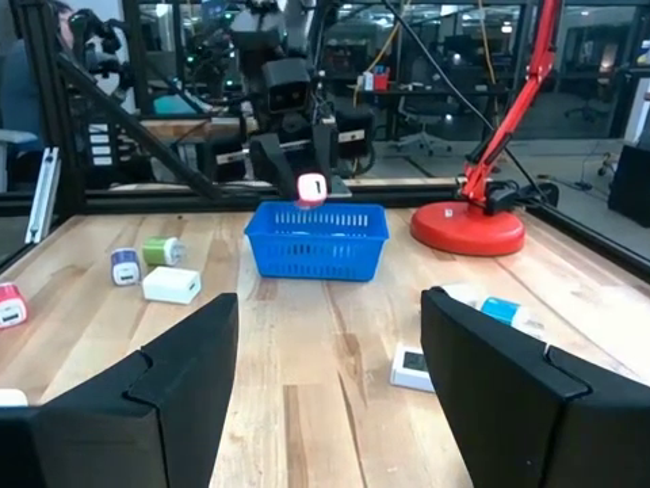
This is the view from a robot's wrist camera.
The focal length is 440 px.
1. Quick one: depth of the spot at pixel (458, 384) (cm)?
8.9
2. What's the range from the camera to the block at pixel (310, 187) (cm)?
43.5
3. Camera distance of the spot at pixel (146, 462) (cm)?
5.4
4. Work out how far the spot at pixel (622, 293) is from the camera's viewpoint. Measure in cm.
48.1
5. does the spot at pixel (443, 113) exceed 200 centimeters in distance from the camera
Yes
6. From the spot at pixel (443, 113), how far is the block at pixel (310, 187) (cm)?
446.9
